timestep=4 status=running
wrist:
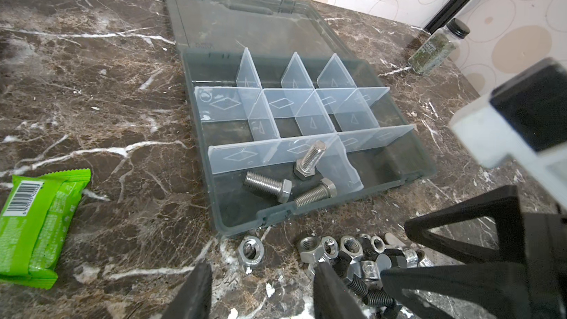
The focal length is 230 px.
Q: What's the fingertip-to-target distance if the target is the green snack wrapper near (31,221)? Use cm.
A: around 17.9 cm
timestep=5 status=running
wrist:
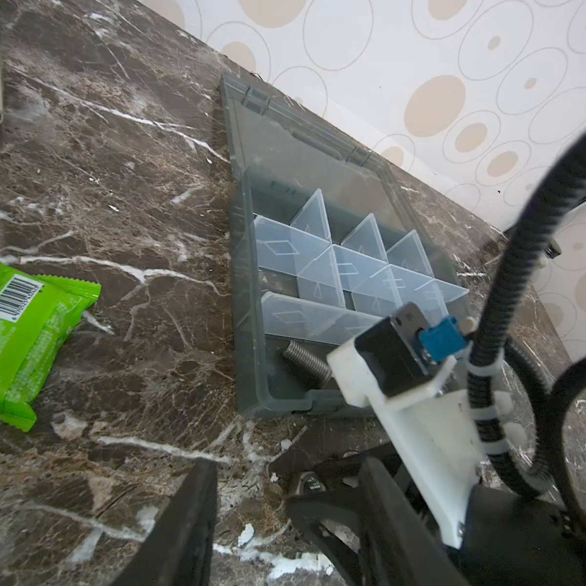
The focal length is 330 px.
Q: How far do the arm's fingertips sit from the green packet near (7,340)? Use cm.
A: around 15.7 cm
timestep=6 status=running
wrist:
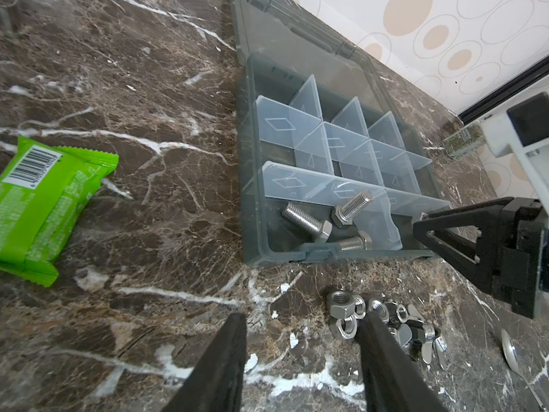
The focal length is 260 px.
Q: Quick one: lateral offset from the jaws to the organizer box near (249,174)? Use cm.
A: left by 4.2 cm
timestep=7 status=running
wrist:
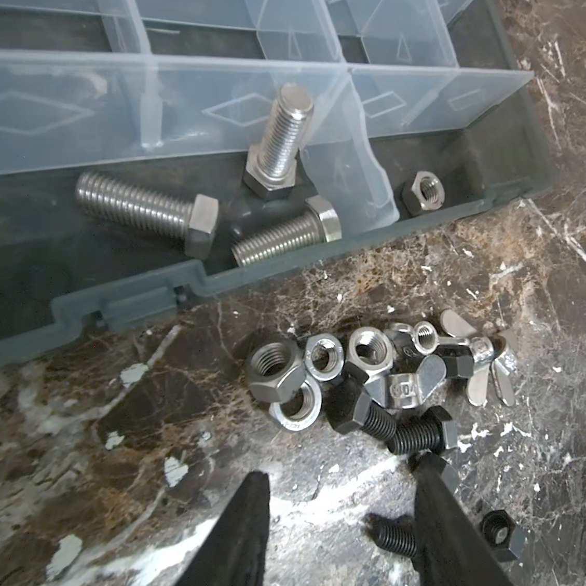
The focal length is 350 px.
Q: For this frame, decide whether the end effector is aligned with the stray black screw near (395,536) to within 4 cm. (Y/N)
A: N
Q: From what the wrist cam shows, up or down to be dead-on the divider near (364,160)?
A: up
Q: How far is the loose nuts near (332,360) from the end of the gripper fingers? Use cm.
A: around 8.2 cm
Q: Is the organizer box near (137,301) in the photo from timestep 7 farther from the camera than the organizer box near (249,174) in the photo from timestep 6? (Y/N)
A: N
